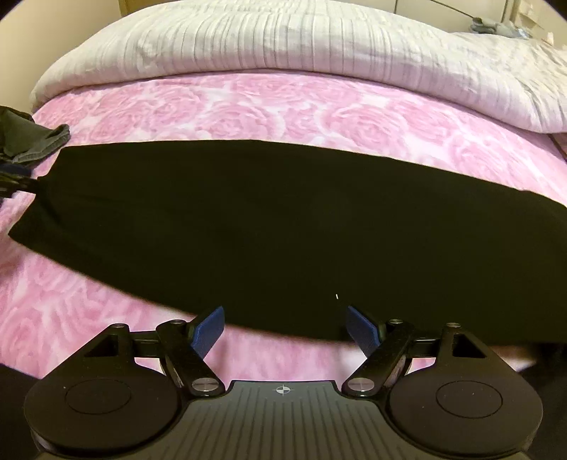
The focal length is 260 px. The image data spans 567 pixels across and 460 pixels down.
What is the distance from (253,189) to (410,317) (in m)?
0.189

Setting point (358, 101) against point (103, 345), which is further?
point (358, 101)

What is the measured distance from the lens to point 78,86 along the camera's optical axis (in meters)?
0.474

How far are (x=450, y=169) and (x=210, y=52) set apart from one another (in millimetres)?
469

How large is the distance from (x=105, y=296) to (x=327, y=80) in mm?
473

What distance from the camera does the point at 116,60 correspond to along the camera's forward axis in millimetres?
425

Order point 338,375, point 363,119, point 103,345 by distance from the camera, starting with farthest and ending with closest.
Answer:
point 363,119 → point 338,375 → point 103,345

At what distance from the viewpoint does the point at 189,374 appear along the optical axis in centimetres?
6.0

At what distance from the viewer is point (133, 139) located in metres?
0.326

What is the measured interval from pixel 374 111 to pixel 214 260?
34.1cm

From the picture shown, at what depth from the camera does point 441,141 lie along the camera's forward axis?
1.085 ft

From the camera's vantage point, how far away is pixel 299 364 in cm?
17.0

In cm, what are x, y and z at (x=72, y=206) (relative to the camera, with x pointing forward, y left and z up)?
(25.5, 25.2, 4.1)

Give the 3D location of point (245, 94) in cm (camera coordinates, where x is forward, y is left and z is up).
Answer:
(38.6, 4.7, 24.2)

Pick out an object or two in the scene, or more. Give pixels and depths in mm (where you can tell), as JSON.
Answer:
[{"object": "black garment", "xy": [247, 219], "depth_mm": 238}, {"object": "grey garment", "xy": [38, 140]}, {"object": "pale quilt", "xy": [283, 38], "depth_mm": 382}, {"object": "bed", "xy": [247, 105], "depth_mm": 367}]

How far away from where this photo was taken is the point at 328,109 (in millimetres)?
358

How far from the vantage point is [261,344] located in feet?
0.588

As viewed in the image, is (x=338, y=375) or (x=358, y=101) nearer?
(x=338, y=375)
